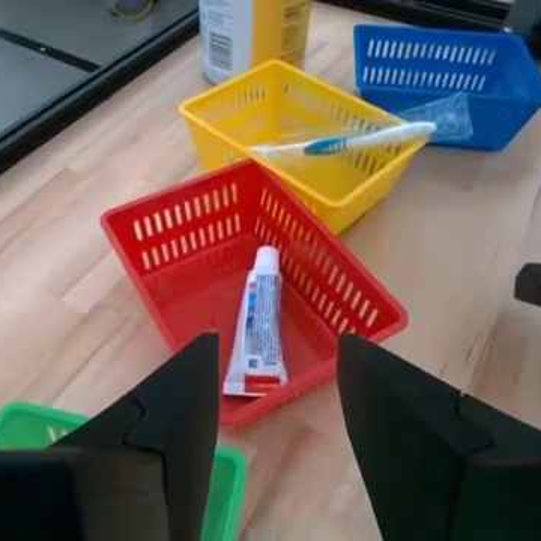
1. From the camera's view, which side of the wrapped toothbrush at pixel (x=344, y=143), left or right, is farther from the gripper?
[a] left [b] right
b
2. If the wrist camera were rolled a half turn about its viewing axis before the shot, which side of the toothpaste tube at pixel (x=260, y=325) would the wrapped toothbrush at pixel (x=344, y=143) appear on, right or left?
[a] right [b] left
b
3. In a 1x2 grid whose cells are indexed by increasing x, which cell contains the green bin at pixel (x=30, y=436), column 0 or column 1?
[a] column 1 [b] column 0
b
